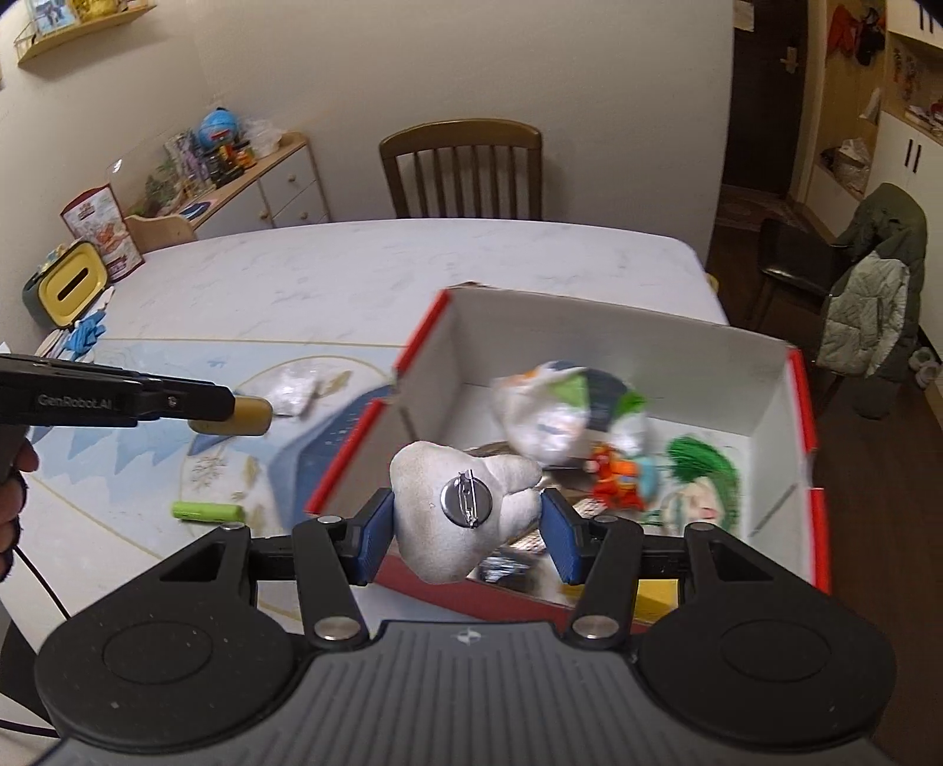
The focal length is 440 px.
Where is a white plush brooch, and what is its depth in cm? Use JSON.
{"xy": [454, 514], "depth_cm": 13.3}
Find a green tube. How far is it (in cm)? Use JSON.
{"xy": [208, 509], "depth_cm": 33.3}
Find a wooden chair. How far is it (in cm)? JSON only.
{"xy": [460, 168], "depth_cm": 114.2}
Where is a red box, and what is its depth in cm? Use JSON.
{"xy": [801, 413], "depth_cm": 22.8}
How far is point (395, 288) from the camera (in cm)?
54.5
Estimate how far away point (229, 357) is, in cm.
49.9
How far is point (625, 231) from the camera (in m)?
0.584
